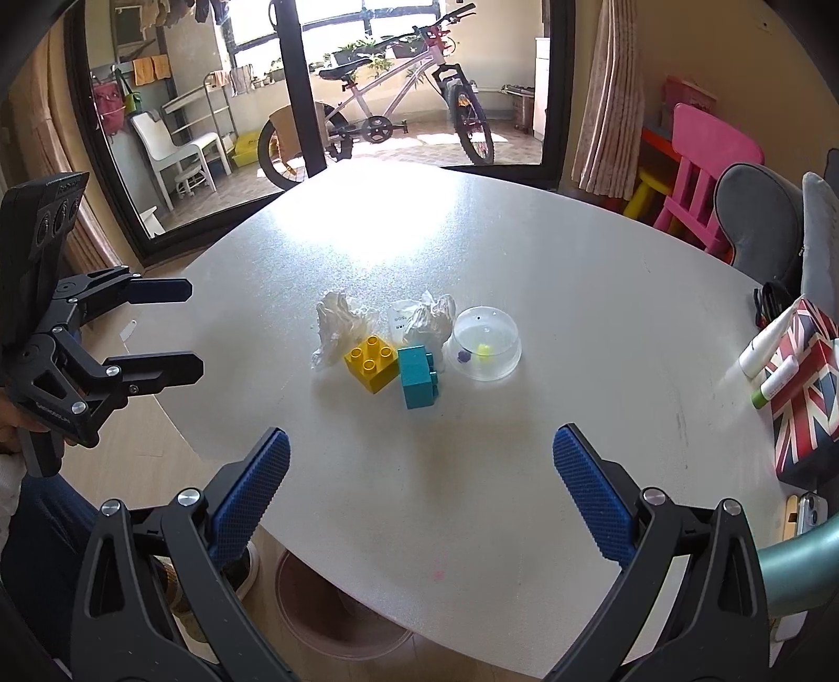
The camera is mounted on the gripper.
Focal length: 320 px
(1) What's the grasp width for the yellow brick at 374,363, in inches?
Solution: 1.3
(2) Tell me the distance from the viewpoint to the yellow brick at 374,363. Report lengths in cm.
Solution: 22.8
